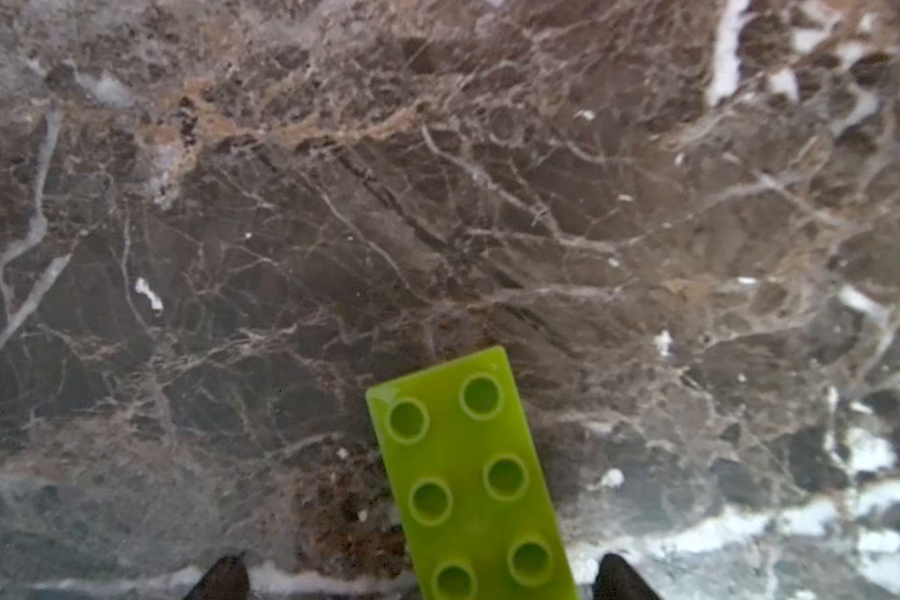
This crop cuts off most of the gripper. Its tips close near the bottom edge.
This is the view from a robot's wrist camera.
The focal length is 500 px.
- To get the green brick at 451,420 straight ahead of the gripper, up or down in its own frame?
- Up.
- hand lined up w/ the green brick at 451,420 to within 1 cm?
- No.
